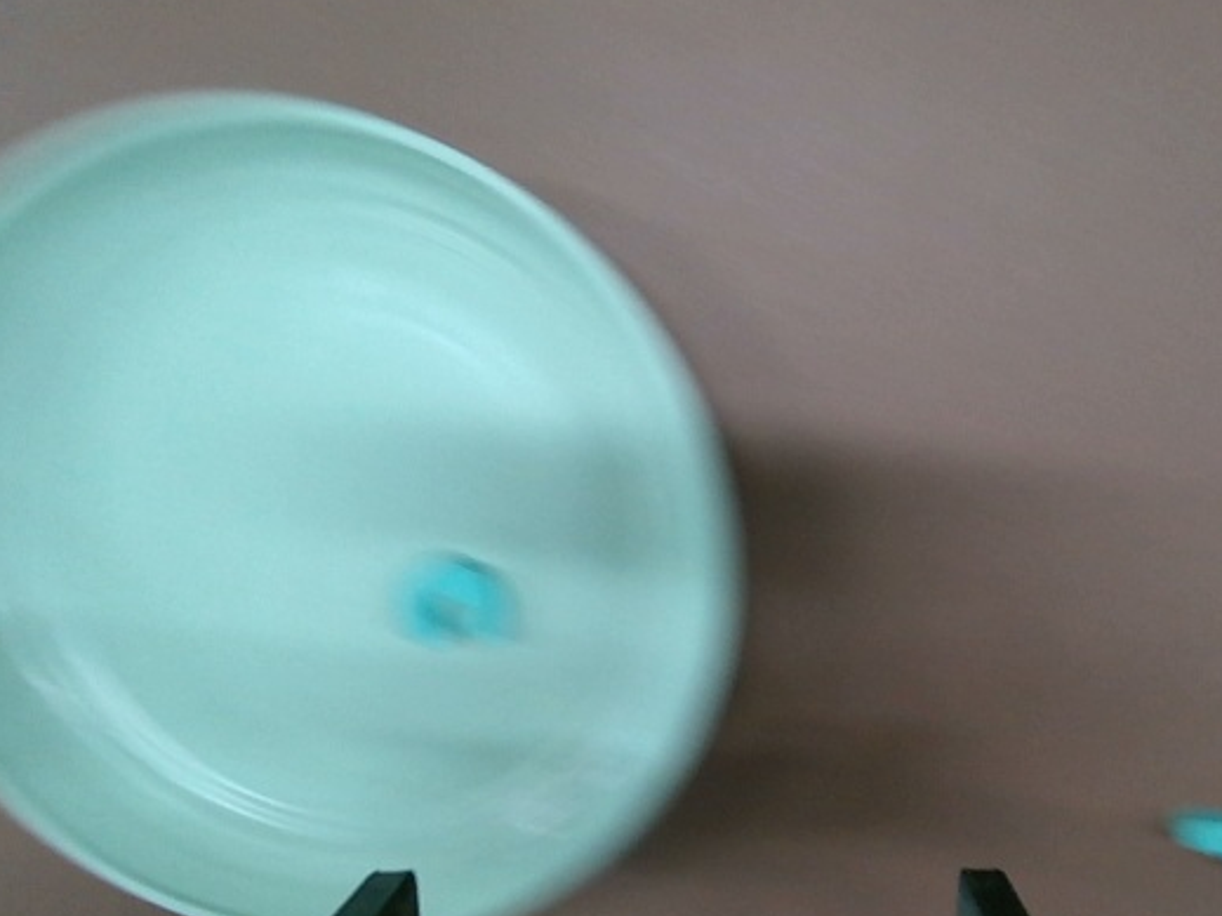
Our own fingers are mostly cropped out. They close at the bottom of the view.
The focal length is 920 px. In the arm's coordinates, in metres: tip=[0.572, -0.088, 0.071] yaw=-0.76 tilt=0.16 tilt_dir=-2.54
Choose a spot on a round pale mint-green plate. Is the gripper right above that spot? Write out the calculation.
Round pale mint-green plate: pixel (361, 523)
Spot straight below the gripper: (719, 708)
Offset right in the picture ≈ -0.089 m
Offset up in the picture ≈ 0.051 m
Picture right, in the arm's axes = (cos(yaw), sin(yaw)) = (cos(-0.76), sin(-0.76)) = (0.725, -0.689)
Picture up, in the arm's axes = (-sin(yaw), cos(yaw)) = (0.689, 0.725)
Move = offset right × picture right + offset up × picture up = -0.089 × (0.725, -0.689) + 0.051 × (0.689, 0.725) = (-0.029, 0.098) m
Target = tip + move = (0.572, -0.088) + (-0.029, 0.098) = (0.543, 0.010) m
Length of the move = √((-0.029)² + 0.098²) = 0.102 m
Lined up (within 0.02 m)? 0.102 ≥ 0.02, so no
